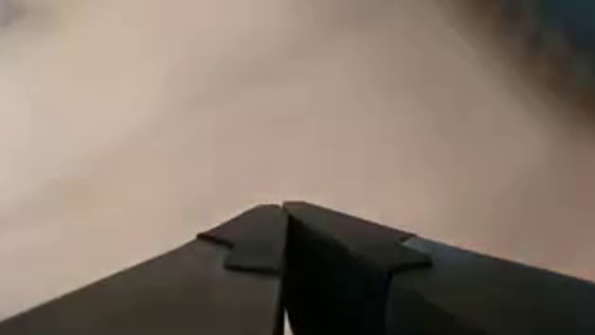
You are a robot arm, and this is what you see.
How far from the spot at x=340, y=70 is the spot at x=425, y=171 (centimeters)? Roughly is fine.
3 centimeters.
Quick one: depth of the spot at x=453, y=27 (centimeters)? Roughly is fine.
13 centimeters.
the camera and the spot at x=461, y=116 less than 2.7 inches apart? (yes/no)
No.
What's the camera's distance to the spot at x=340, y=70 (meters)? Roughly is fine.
0.13 meters.
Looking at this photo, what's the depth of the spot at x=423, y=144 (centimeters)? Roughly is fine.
13 centimeters.
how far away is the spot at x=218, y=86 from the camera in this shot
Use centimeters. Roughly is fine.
13 centimeters.
